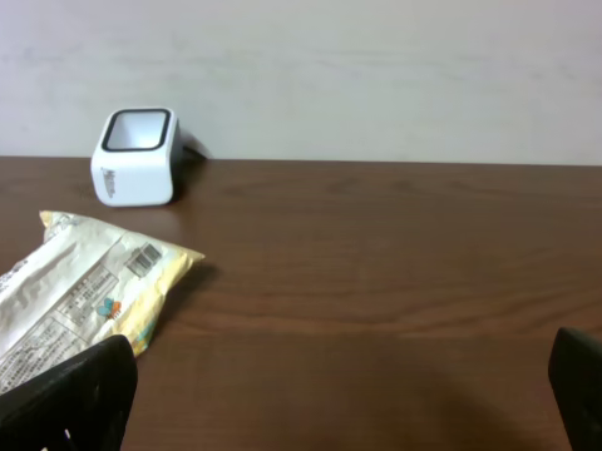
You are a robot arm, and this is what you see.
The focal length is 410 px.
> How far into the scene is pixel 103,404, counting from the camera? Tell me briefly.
The camera is separated from pixel 103,404 by 0.083 m.
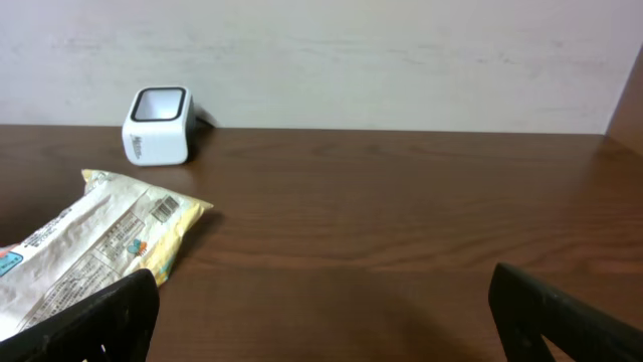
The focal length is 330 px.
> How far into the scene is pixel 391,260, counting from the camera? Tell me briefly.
The camera is separated from pixel 391,260 by 0.321 m.
